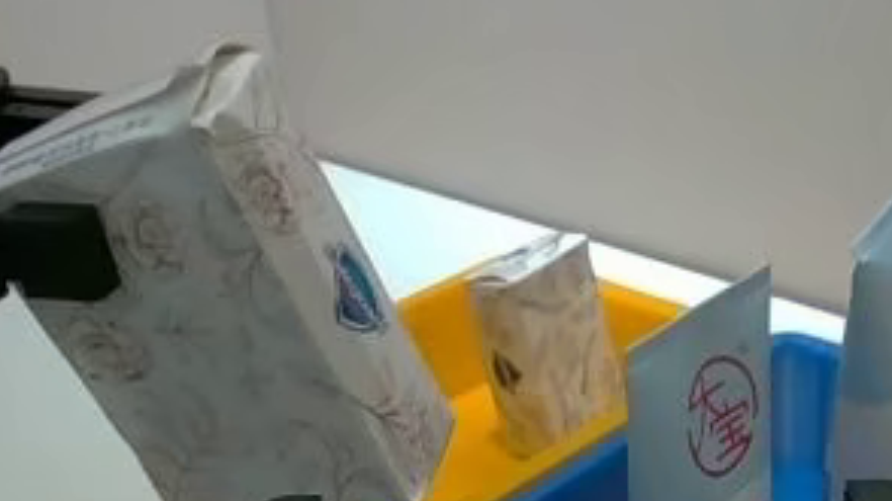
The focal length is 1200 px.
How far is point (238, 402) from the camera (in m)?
0.261
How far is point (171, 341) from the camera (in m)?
0.256
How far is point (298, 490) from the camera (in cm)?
27.1
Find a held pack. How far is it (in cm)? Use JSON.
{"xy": [244, 317], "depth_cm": 24.9}
